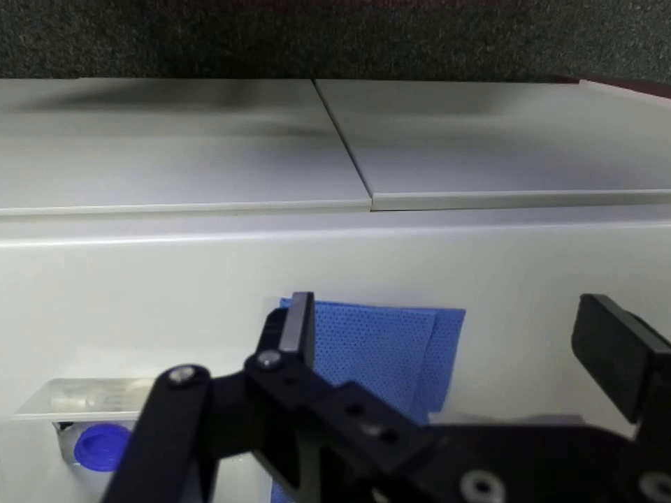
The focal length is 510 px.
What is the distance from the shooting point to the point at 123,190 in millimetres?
395

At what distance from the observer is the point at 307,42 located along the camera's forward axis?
1028mm

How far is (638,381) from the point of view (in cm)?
12.6

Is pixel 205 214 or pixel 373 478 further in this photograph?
pixel 205 214

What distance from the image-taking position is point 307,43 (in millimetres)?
1030

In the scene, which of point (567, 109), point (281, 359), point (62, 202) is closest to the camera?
point (281, 359)

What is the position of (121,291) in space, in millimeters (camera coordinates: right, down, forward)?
(-136, 26, 333)

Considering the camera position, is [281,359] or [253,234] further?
[253,234]

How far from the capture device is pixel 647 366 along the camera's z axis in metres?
0.122

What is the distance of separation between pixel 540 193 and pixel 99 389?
1.161 feet

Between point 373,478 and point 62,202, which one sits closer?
point 373,478

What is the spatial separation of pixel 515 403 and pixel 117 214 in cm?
34.3

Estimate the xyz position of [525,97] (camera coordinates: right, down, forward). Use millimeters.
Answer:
(307, -249, 817)

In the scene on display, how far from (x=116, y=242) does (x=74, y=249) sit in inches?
0.98

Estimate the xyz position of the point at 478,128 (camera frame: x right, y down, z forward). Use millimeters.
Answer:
(170, -147, 602)

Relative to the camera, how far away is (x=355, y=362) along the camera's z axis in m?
0.359

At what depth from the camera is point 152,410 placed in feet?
0.328

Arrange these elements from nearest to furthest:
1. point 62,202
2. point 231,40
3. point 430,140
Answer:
point 62,202 → point 430,140 → point 231,40

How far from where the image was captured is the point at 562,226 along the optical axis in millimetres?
346

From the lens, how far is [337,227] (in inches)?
13.06

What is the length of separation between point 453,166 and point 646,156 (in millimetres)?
209

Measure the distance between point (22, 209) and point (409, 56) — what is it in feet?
2.877

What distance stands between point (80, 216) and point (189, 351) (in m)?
0.119
